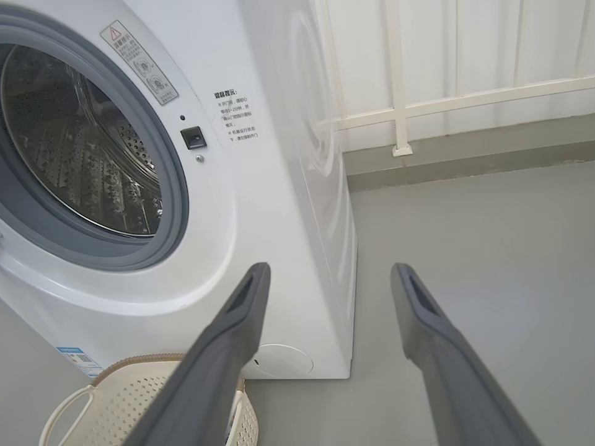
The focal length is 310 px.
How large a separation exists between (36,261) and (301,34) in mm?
524

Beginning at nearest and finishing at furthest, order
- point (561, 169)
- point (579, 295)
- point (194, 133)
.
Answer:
point (194, 133)
point (579, 295)
point (561, 169)

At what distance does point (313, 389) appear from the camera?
1.750ft

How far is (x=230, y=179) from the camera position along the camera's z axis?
13.05 inches

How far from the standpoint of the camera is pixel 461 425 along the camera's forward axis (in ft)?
0.172

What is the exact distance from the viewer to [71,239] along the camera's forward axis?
0.485 m

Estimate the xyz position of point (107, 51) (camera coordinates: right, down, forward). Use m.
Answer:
(-0.179, -0.162, 0.294)

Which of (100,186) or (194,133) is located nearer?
(194,133)

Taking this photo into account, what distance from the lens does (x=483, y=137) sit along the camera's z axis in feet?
3.545

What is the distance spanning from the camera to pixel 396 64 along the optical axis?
3.087 feet

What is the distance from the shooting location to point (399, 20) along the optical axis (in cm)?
90.6

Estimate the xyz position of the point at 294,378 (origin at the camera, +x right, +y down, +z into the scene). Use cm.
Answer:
(-0.4, 27.0, 52.7)

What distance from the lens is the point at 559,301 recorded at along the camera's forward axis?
1.756 ft

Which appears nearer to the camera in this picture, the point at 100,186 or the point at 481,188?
the point at 100,186

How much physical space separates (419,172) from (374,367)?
738mm

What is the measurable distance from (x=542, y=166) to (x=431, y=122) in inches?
16.03

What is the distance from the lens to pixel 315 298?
1.331 feet

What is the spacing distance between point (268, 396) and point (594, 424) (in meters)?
0.489

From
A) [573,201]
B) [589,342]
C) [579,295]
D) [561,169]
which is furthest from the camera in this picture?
[561,169]

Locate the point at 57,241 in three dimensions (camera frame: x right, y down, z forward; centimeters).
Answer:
(-35.5, 2.8, 47.0)

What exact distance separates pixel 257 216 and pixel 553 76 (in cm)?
116.5

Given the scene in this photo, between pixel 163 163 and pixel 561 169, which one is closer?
pixel 163 163

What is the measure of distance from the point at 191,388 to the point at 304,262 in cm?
31.1
